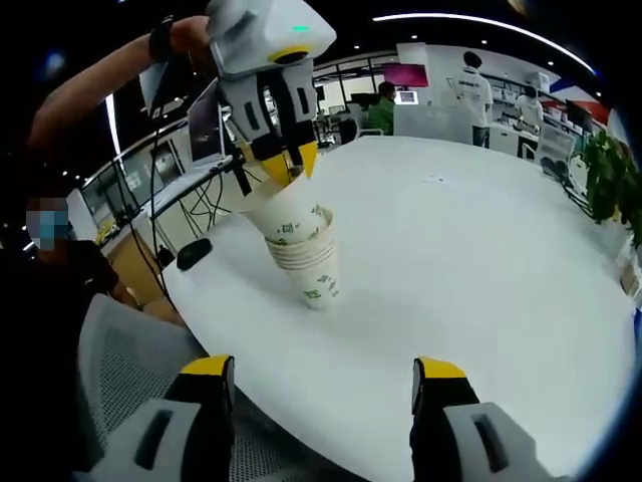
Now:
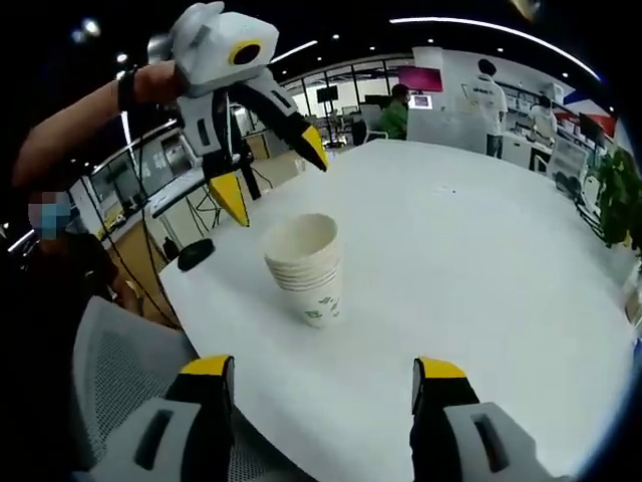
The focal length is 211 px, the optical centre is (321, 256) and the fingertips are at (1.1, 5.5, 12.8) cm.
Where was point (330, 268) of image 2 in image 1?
[326, 246]
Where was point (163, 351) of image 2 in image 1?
[166, 346]
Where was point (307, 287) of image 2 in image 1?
[305, 265]
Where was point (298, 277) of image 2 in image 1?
[296, 255]
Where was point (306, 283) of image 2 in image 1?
[304, 261]
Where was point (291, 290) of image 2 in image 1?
[290, 269]
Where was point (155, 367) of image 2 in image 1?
[160, 361]
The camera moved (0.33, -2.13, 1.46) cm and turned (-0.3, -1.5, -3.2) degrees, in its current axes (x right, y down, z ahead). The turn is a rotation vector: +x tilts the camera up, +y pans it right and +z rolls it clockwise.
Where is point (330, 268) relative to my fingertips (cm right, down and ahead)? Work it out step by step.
Match in image 1: (326, 246)
Lens distortion: small
With the camera's turn undone = (326, 246) rotated by (0.3, 1.5, 3.2) degrees = (332, 245)
Shift in y = 245 − 268 = -23 px
Pixels from centre = 245 − 256 = -11 px
Depth = (focal length × move down − pixels from centre × move ahead) / shift = (211 × (-2.13) − (-11) × 1.46) / (-23) = (-449.43 − (-16.06)) / (-23) = -433.37 / (-23) = 18.8 cm
Right of the camera = (x − centre x) × depth / focal length = (330 − 321) × 18.8 / 211 = 0.8 cm
Down from the camera = (y − centre y) × depth / focal length = (268 − 256) × 18.8 / 211 = 1.1 cm
From the fingertips = (right, down, depth) − fingertips = (0.8, 1.1, 18.8) − (1.1, 5.5, 12.8) = (-0.3, -4.4, 6.0) cm
Between the fingers? no
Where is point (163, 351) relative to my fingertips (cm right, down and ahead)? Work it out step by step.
Match in image 1: (166, 346)
Lens distortion: too large to triangulate
Depth ≈ 21.7 cm
Right of the camera ≈ -22.8 cm
Down from the camera ≈ 13.8 cm
From the fingertips = (right, down, depth) − fingertips = (-22.8, 13.8, 21.7) − (1.1, 5.5, 12.8) = (-23.9, 8.3, 8.9) cm
Between the fingers? no
